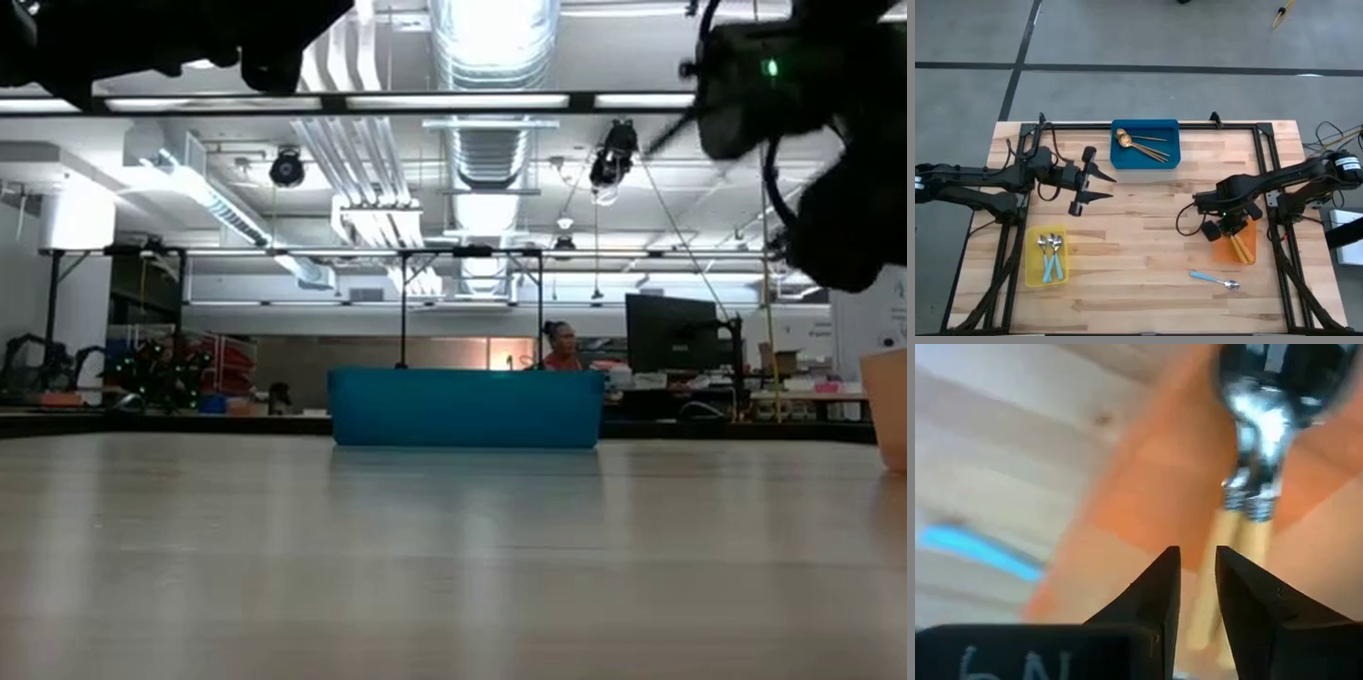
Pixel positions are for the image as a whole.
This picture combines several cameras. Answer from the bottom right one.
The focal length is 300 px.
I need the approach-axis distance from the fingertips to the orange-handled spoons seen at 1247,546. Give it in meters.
0.021

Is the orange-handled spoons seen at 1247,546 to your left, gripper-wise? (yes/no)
no

